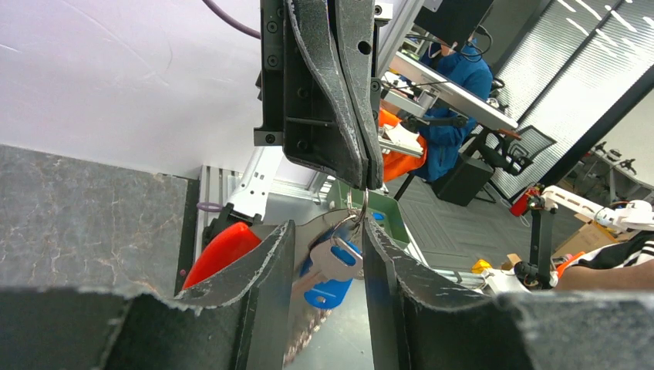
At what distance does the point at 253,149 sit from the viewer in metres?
0.815

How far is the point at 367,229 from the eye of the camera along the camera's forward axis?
13.0cm

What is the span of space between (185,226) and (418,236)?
6.775 feet

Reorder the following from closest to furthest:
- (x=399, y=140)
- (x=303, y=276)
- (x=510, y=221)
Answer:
1. (x=303, y=276)
2. (x=399, y=140)
3. (x=510, y=221)

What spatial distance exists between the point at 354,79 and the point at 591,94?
4369 millimetres

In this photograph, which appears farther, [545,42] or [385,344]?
[545,42]

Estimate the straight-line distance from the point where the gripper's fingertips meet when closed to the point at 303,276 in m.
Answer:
0.042

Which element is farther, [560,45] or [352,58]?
[560,45]

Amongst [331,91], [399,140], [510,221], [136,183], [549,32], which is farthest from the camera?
[549,32]

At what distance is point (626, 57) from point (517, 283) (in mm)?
3769

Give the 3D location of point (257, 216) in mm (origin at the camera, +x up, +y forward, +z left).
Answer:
(-49, 524, 117)

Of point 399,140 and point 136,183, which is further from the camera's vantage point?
point 399,140

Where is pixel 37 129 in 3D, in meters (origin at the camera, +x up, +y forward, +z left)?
(0.110, 0.650, 0.582)

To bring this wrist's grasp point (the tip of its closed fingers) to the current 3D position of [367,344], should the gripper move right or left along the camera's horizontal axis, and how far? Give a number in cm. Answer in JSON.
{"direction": "right", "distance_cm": 6.7}

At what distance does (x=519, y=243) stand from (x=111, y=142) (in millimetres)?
3413

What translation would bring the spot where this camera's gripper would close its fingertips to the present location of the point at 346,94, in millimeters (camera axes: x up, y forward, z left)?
(61, 5, -8)

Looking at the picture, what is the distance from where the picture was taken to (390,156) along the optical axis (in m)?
1.513

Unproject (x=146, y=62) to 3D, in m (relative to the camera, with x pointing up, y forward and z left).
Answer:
(0.235, 0.627, 0.352)

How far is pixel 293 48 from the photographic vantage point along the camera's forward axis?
0.183 meters

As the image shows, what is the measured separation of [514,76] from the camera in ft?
13.383

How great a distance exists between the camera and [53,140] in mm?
670

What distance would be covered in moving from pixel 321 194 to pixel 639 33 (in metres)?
4.100

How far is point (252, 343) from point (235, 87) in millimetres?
705

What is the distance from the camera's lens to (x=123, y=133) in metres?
0.702

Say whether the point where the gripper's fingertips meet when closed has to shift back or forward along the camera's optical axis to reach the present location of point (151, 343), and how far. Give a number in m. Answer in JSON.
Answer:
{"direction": "back", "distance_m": 0.113}

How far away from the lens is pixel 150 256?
567 millimetres

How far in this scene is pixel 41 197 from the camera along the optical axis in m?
0.558
